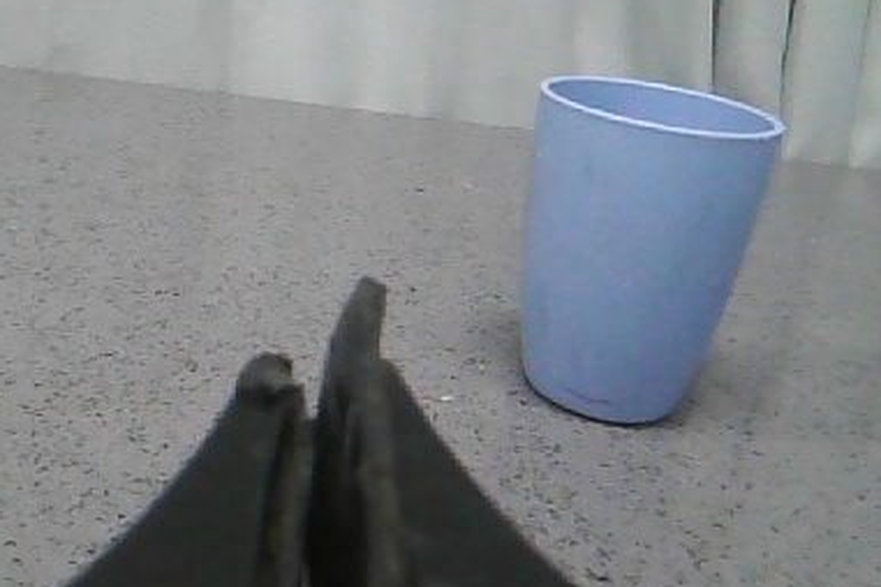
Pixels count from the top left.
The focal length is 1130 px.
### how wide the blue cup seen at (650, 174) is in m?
Roughly 0.067 m.

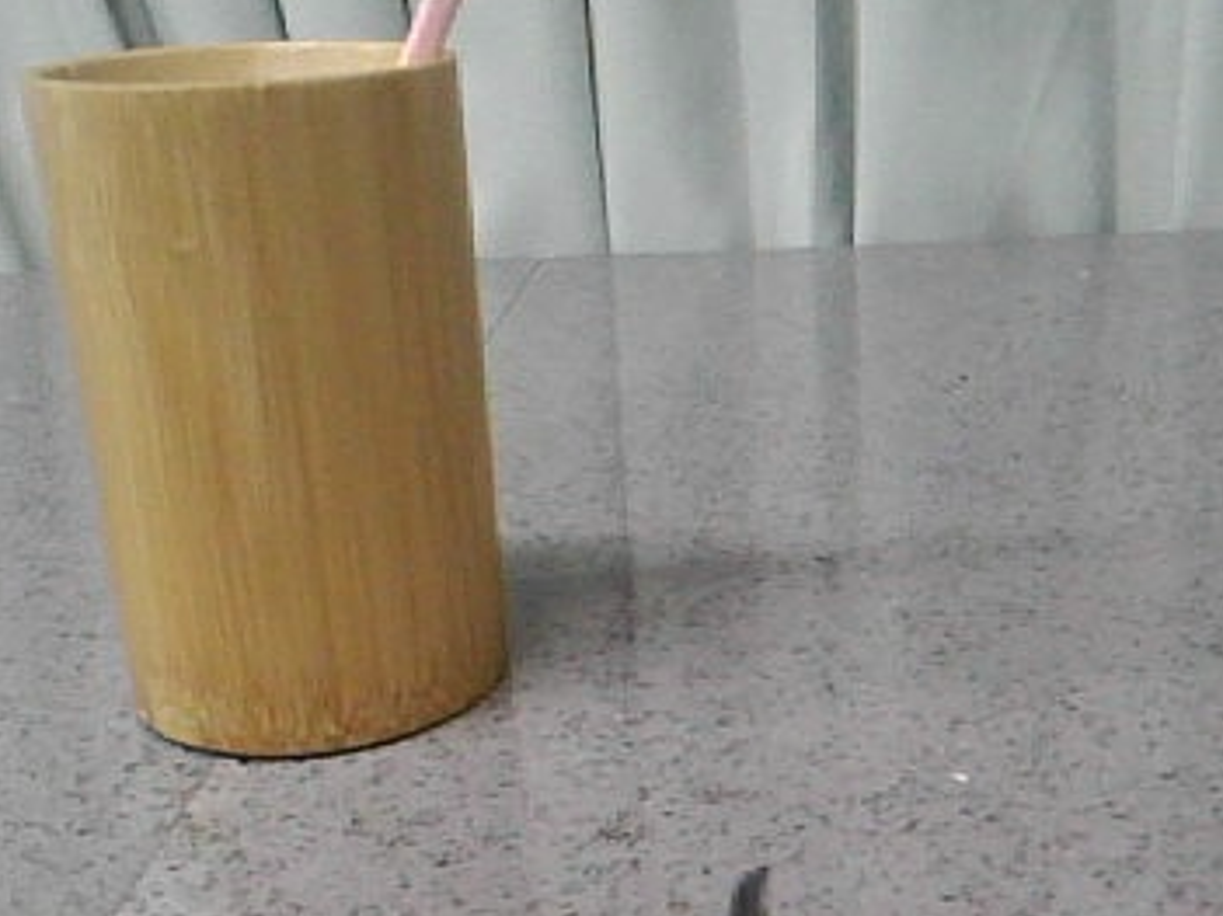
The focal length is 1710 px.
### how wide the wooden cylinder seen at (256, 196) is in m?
Roughly 0.075 m.

